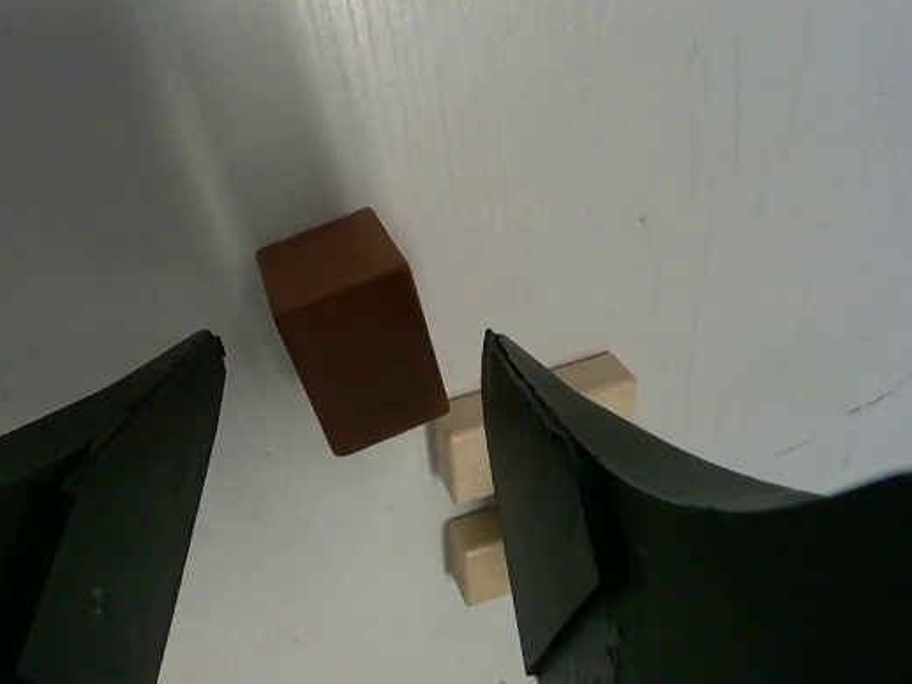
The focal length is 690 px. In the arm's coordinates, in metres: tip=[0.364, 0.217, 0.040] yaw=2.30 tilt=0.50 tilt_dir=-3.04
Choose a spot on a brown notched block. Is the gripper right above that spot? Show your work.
Brown notched block: pixel (337, 282)
Where the gripper would land: (350, 348)
Gap right in the image ≈ -0.003 m
Gap up in the image ≈ 0.018 m
Image right, in the arm's axes = (cos(yaw), sin(yaw)) = (cos(2.30), sin(2.30)) = (-0.666, 0.746)
Image up, in the arm's axes = (-sin(yaw), cos(yaw)) = (-0.746, -0.666)
Move = gap right · image right + gap up · image up = -0.003 · (-0.666, 0.746) + 0.018 · (-0.746, -0.666) = (-0.011, -0.014) m
New position = tip + move = (0.364, 0.217) + (-0.011, -0.014) = (0.353, 0.203) m
Distance to move = √((-0.011)² + (-0.014)²) = 0.018 m
Lined up (within 0.02 m)? 0.018 < 0.02, so yes
